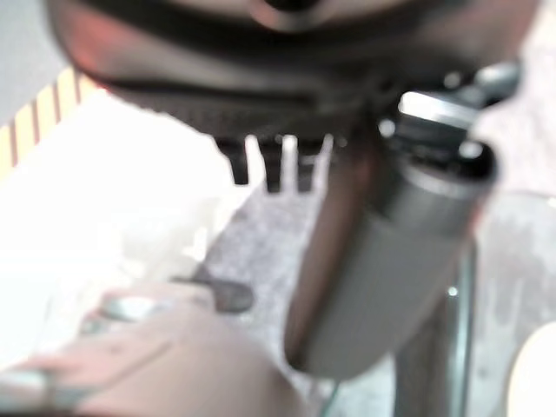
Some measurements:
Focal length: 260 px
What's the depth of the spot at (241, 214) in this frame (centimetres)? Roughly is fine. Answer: It's 55 centimetres away.
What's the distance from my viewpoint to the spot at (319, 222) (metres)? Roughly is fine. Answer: The depth is 0.08 metres.
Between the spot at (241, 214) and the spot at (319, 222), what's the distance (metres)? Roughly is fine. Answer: I get 0.48 metres.
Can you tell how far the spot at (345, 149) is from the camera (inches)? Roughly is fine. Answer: 3 inches from the camera.
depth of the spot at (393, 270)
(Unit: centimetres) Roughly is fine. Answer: Approximately 6 centimetres.
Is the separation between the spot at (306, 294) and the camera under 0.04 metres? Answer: no
